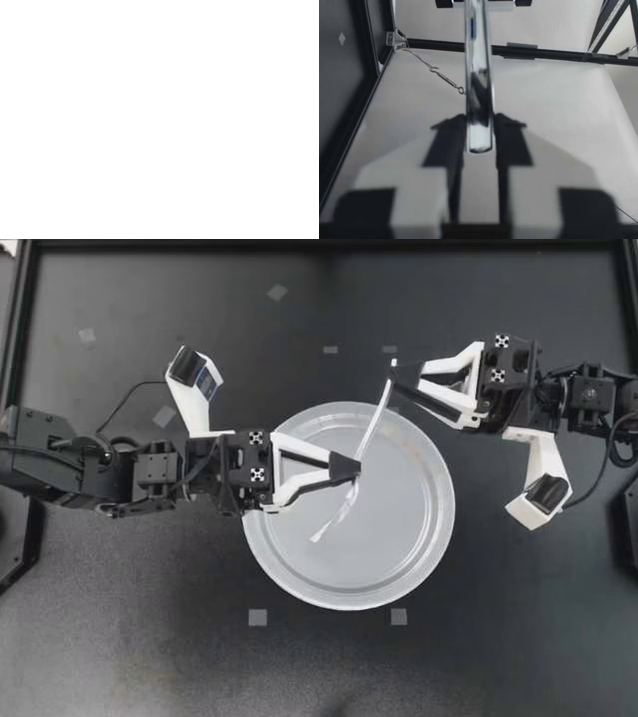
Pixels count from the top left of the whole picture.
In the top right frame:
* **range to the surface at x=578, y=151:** 68.1 cm.
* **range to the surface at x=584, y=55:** 91.2 cm.
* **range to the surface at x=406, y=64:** 83.6 cm.
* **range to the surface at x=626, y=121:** 76.0 cm.
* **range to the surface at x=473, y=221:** 55.2 cm.
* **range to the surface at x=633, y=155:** 69.0 cm.
